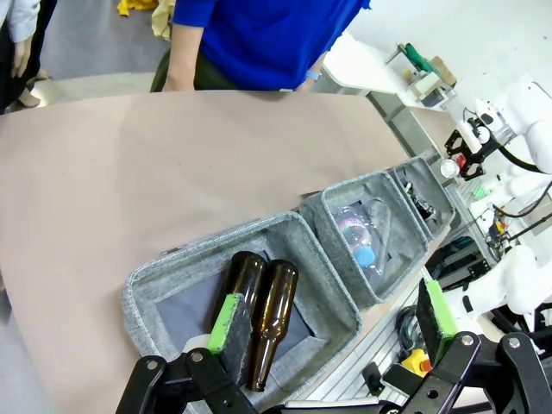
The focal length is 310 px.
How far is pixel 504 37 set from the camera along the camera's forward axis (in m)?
2.354

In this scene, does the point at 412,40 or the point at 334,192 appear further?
the point at 412,40

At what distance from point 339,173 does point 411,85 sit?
1.757 metres

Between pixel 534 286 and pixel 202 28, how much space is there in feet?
3.512

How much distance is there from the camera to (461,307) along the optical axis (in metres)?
0.827

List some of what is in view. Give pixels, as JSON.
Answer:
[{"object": "Bottle basket", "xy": [172, 273]}]

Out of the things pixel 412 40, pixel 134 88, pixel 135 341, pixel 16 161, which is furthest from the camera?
pixel 412 40

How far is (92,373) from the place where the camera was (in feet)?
0.957

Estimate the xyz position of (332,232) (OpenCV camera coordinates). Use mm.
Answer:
(92, 34, 504)

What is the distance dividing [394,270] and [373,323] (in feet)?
0.506

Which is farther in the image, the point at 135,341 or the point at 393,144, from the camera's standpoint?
the point at 393,144

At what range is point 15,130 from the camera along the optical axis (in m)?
0.353

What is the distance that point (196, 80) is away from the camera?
0.738 m

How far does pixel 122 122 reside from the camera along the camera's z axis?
0.479 m

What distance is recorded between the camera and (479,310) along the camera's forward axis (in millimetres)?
787

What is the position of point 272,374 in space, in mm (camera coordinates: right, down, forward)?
(-5, 234, 409)

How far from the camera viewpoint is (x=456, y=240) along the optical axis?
2.305 metres

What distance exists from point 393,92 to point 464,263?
59.36 inches
